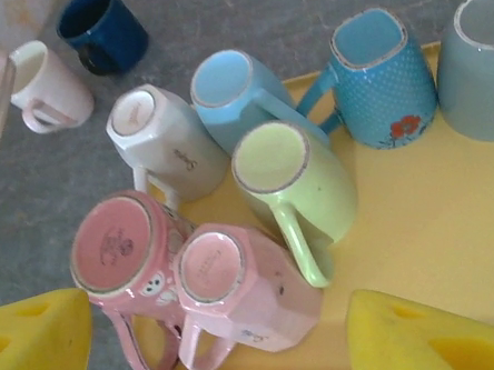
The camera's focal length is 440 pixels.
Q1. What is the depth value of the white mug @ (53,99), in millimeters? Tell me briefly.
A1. The z-distance from the camera to the white mug @ (53,99) is 521mm.

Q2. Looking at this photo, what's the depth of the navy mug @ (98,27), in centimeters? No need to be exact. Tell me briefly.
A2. The navy mug @ (98,27) is at a depth of 52cm.

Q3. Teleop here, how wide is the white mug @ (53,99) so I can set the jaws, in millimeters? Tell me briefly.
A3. Edge to edge, the white mug @ (53,99) spans 73mm.

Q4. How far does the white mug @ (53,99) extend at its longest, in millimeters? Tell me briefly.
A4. Lengthwise, the white mug @ (53,99) comes in at around 117mm.

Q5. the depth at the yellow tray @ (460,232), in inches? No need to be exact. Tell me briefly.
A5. The depth of the yellow tray @ (460,232) is 13in.

